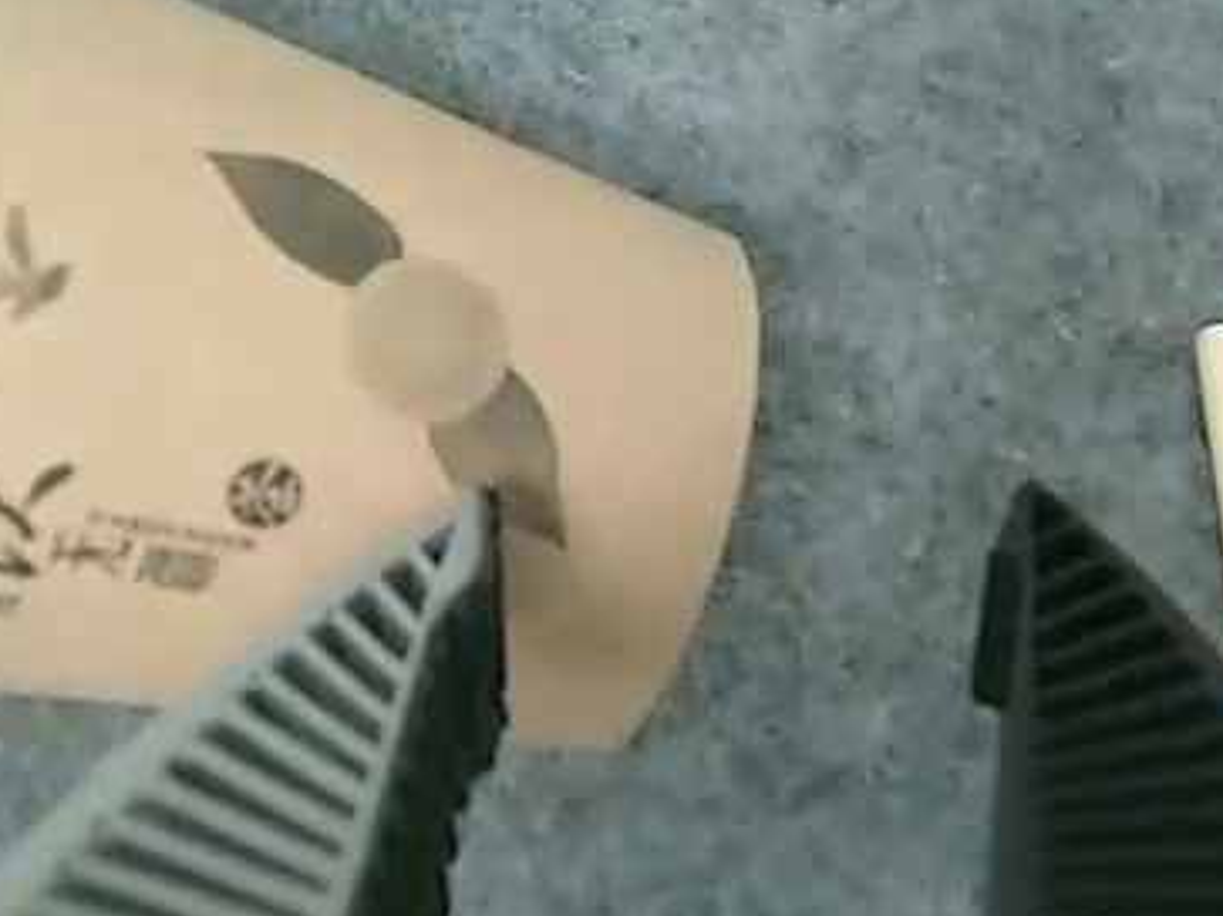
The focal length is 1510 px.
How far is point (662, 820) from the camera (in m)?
0.179
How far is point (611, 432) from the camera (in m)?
0.144
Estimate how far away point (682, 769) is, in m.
0.180
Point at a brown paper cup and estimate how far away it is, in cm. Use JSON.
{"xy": [52, 314], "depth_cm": 12.1}
